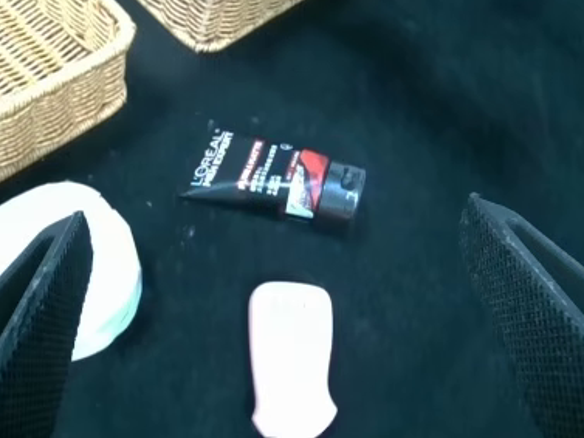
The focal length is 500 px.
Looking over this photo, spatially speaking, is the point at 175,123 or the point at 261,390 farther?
the point at 175,123

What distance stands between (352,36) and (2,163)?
34.5cm

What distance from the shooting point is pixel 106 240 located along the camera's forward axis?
287 millimetres

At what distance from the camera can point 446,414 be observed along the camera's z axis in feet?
1.146

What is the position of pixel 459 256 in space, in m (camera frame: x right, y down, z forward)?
(0.133, 0.031, 0.420)

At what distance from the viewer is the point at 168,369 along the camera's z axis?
29.9 cm

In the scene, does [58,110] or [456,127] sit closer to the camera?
[58,110]

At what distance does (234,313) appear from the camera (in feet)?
1.087

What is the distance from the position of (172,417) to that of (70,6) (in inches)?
11.76

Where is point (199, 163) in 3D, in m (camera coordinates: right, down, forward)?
(-0.071, -0.042, 0.378)

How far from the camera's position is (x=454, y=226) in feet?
1.423

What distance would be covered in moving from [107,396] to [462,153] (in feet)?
1.200

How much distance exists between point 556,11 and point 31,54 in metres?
0.592

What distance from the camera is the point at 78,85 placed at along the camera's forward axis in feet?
1.031

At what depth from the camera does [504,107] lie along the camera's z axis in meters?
0.528

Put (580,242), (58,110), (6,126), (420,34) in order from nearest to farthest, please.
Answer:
(6,126) → (58,110) → (580,242) → (420,34)

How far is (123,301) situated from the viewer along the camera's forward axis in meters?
0.279

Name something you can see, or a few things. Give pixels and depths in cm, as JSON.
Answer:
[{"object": "container", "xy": [113, 271], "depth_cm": 28.0}, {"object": "pink bottle", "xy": [290, 355], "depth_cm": 30.2}]
